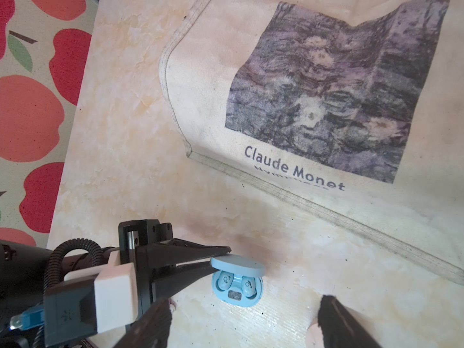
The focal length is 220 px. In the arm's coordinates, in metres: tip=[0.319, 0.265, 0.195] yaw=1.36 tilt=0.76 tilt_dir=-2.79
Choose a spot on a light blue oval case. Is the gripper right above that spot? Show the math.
Light blue oval case: pixel (238, 279)
Where the gripper would land: (314, 256)
Error right in the picture: about -0.065 m
Error up in the picture: about -0.017 m
Picture right, in the arm's axes = (cos(yaw), sin(yaw)) = (cos(1.36), sin(1.36)) = (0.209, 0.978)
Picture up, in the arm's axes = (-sin(yaw), cos(yaw)) = (-0.978, 0.209)
Move = error right * picture right + error up * picture up = -0.065 * (0.209, 0.978) + (-0.017) * (-0.978, 0.209) = (0.003, -0.067) m
Target = tip + move = (0.319, 0.265) + (0.003, -0.067) = (0.322, 0.198) m
Distance to move = sqrt(0.003^2 + (-0.067)^2) = 0.067 m
Lined up (within 0.02 m)? 0.067 >= 0.02, so no
